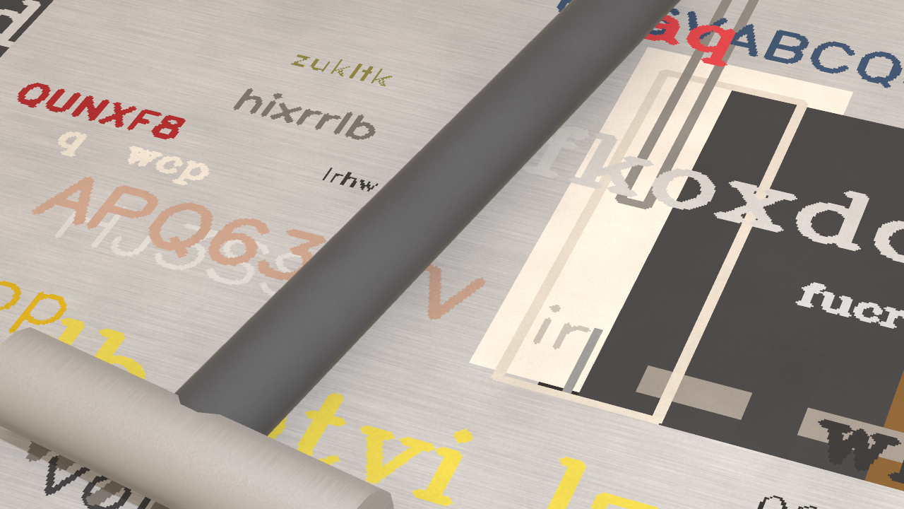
Under 1300 mm from the camera, the surface at (32,133)? True or false?
true

Between the surface at (141,44) and the surface at (728,488), what's closest to the camera?
the surface at (728,488)

Please tell me the depth of the surface at (454,162) as seen from the camera.
roughly 622 mm

The surface at (620,203): more than 500 mm from the lens or not? True or false?
true

For the surface at (126,471) and the surface at (592,65), which is farther from the camera?
the surface at (592,65)

What's the as-the-crow-flies distance from the surface at (620,203) to the surface at (728,488)?
roughly 116 mm

